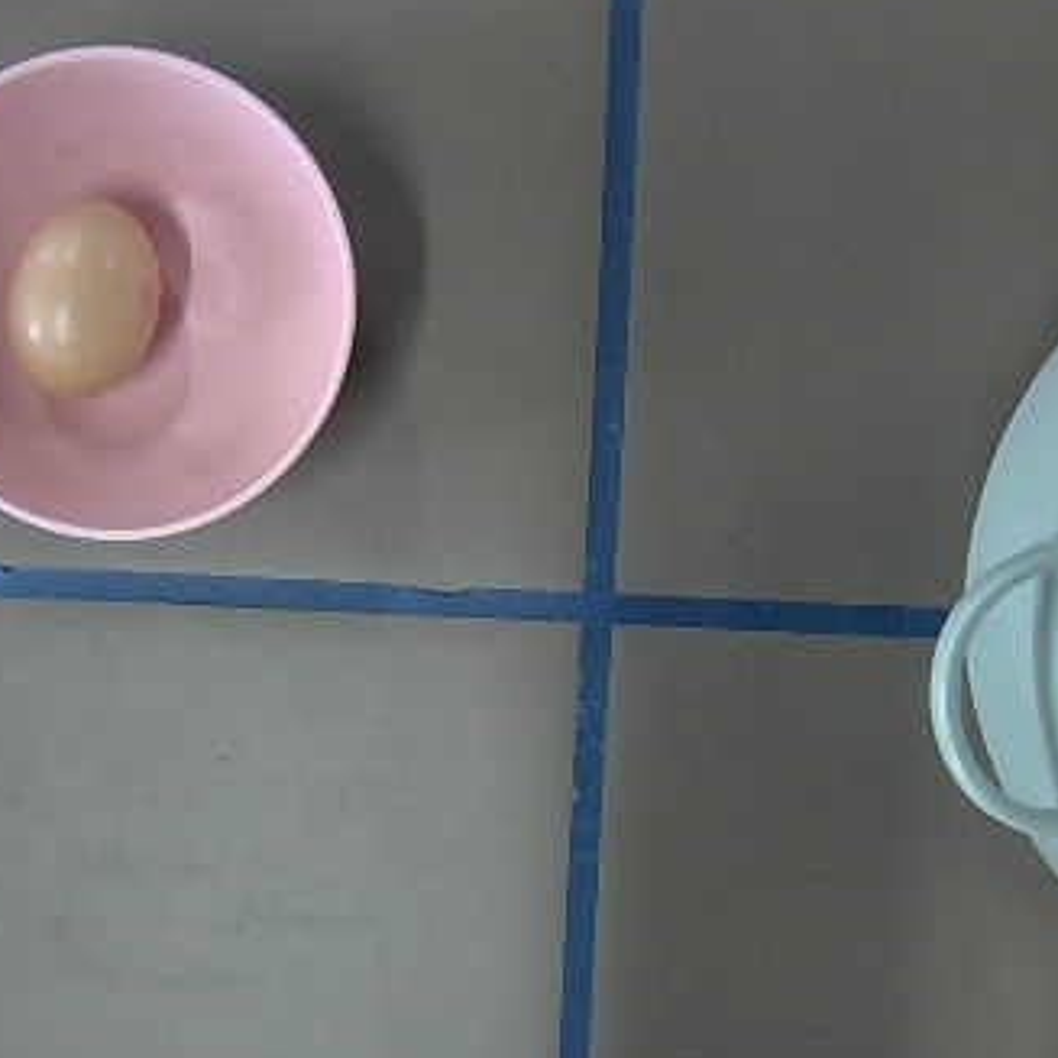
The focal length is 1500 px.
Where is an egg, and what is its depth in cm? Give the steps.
Position in the image: (85, 283)
Opposite edges: (84, 202), (84, 396)
Span in pixels = 396 − 202 = 194 px
Actual span ≈ 5.7 cm
Distance from the camera = focal length × actual span / span in pixels = 1500 × 5.7 / 194 = 44.1 cm
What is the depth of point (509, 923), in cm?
48.6
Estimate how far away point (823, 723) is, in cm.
47.8
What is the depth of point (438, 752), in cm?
48.1
